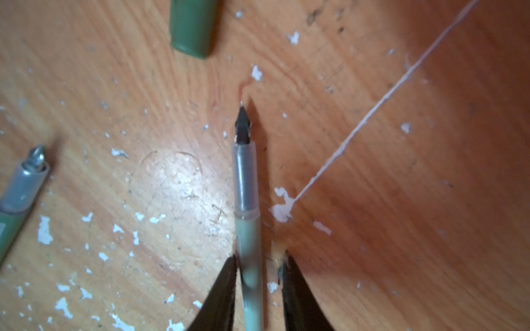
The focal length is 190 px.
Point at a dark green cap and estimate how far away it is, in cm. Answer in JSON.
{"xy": [192, 14], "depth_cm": 6.4}
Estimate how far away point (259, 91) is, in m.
0.076
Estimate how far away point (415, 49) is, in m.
0.067
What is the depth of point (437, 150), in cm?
7.5
